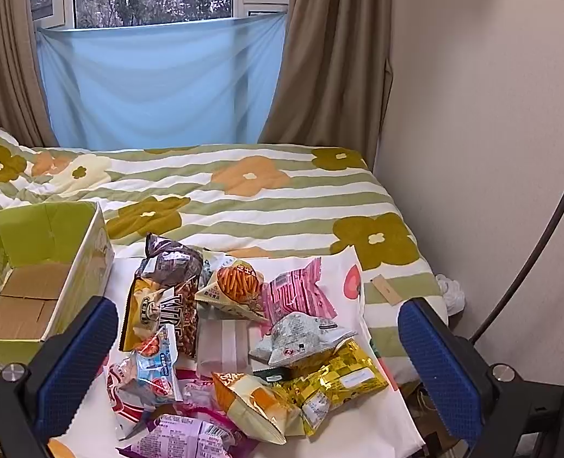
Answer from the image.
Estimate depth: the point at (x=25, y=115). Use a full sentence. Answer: Looking through the camera, the point at (x=25, y=115) is about 4.2ft away.
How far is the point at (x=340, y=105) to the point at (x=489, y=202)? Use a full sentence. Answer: From the point at (x=340, y=105) to the point at (x=489, y=202) it is 3.0ft.
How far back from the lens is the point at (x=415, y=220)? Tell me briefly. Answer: From the lens, the point at (x=415, y=220) is about 4.0ft away.
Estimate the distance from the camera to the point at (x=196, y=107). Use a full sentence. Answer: The distance between the camera and the point at (x=196, y=107) comes out to 5.2ft.
